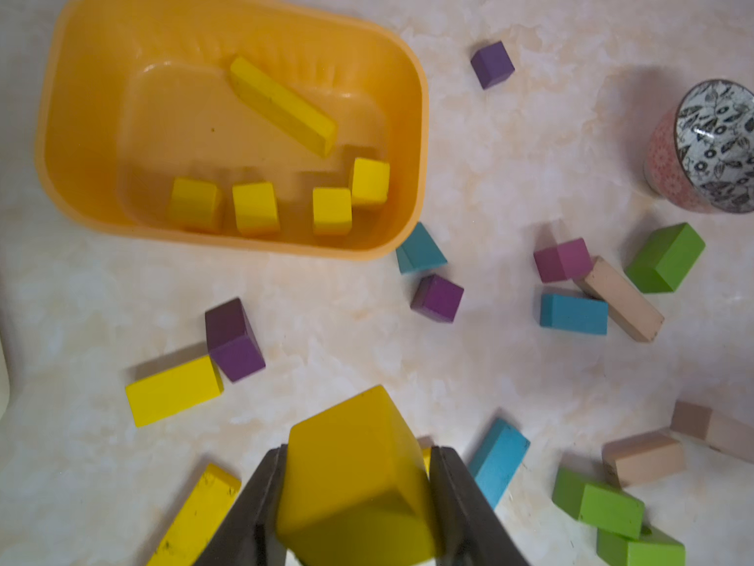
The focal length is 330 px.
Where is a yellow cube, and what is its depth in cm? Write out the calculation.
Location: (190, 384)
Edges: (166, 370), (182, 410)
Span in pixels = √((182 - 166)² + (410 - 370)²) = 43 px
True span ≈ 3.0 cm
Distance = focal length × true span / span in pixels = 330 × 3.0 / 43 = 23.0 cm
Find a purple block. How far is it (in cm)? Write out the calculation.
Location: (229, 335)
Edges: (217, 306), (244, 376)
Span in pixels = √((244 - 217)² + (376 - 306)²) = 75 px
True span ≈ 5.6 cm
Distance = focal length × true span / span in pixels = 330 × 5.6 / 75 = 24.6 cm
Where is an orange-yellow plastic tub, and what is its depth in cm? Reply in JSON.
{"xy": [144, 117], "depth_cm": 26.4}
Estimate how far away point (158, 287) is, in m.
0.26
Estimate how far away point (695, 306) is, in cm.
34.7
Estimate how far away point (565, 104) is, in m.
0.34
